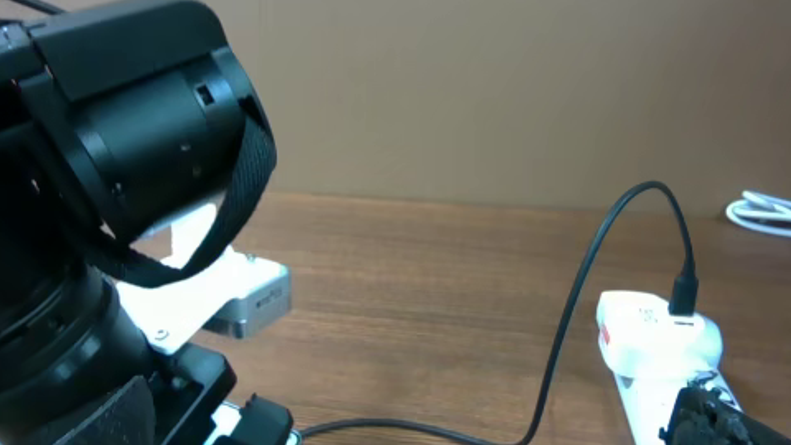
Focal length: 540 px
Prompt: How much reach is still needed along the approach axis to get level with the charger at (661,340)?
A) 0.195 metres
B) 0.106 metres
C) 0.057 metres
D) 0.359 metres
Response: A)

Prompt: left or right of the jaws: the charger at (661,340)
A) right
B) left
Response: A)

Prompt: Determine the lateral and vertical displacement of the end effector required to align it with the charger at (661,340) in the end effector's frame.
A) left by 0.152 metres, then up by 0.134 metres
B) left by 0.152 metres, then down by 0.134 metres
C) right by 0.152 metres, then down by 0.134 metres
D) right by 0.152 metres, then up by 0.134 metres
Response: C)

